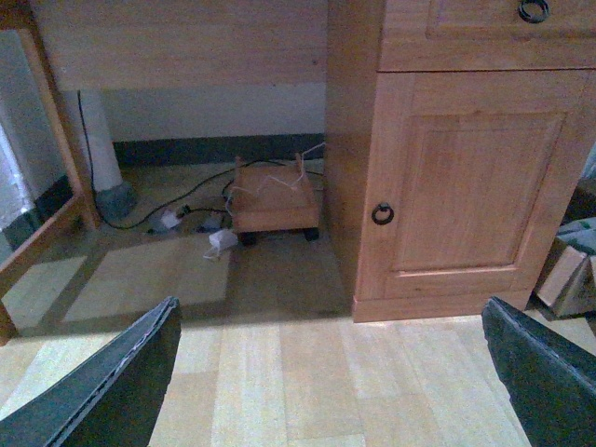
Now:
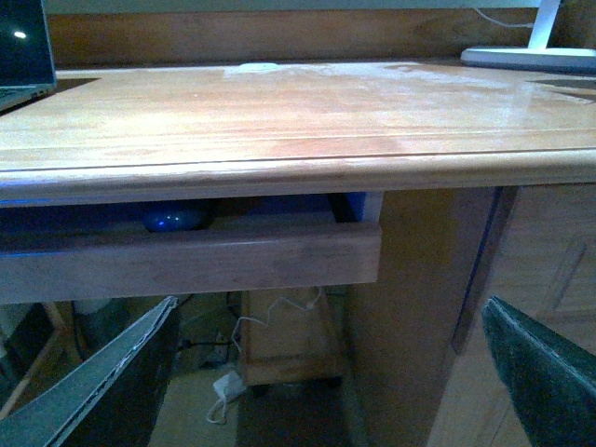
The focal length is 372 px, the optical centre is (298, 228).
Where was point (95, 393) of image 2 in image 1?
on the gripper
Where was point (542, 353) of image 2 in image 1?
on the gripper
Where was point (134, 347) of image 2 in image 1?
on the gripper
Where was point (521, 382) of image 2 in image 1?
on the gripper
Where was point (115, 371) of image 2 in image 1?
on the gripper
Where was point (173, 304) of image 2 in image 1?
on the gripper
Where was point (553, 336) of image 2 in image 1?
on the gripper
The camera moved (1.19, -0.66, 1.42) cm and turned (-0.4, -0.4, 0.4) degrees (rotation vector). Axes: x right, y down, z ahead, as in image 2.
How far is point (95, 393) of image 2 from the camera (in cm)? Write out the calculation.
In image 1: it moves with the camera, so can't triangulate
Depth ≈ 6.5 cm
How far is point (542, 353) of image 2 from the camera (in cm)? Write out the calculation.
In image 1: it moves with the camera, so can't triangulate
Depth ≈ 7.9 cm
